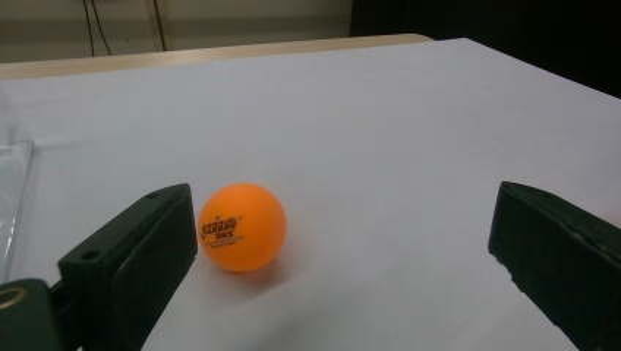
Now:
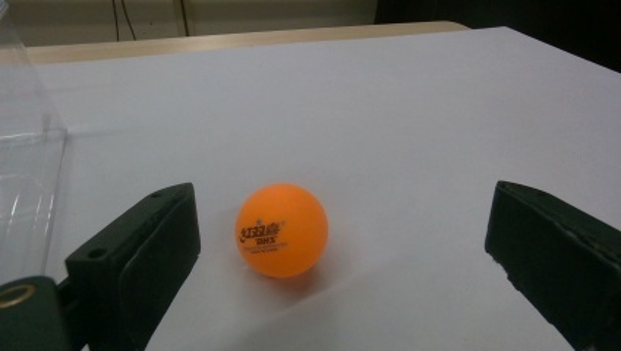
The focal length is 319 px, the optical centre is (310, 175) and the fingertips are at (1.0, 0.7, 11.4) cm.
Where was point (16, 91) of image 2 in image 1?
out of view
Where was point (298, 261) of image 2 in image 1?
[255, 254]
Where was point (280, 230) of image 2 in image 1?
[237, 224]
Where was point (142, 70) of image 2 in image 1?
[114, 84]
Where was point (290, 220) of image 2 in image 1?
[247, 215]
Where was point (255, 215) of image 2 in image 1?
[215, 212]
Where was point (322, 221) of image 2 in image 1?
[280, 217]
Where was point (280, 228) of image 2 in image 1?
[237, 223]
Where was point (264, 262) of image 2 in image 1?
[223, 256]
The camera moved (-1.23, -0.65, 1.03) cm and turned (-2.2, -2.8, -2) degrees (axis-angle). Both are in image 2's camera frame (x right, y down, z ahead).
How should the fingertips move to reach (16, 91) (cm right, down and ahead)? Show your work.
In image 1: out of view, so can't triangulate
Depth ≈ 17.4 cm
Right of the camera ≈ -16.2 cm
Down from the camera ≈ -4.7 cm
From the fingertips = (right, down, depth) − fingertips = (-16.2, -4.7, 17.4) − (1.0, 0.7, 11.4) = (-17.2, -5.4, 6.0) cm
Between the fingers? no
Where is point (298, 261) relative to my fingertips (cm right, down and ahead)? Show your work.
In image 1: (255, 254)
Lens distortion: small
Corrected for the turn = (255, 254) rotated by (2.2, 2.8, 2) degrees = (269, 239)
Disparity in x = 269 − 298 = -29 px
Pixels from centre = 269 − 310 = -41 px
Depth = (focal length × move right − pixels from centre × move ahead) / disparity = (319 × (-1.23) − (-41) × 1.03) / (-29) = (-392.37 − (-42.23)) / (-29) = -350.14 / (-29) = 12.1 cm
Right of the camera = (x − centre x) × depth / focal length = (298 − 310) × 12.1 / 319 = -0.5 cm
Down from the camera = (y − centre y) × depth / focal length = (261 − 175) × 12.1 / 319 = 3.3 cm
From the fingertips = (right, down, depth) − fingertips = (-0.5, 3.3, 12.1) − (1.0, 0.7, 11.4) = (-1.5, 2.6, 0.7) cm
Between the fingers? no
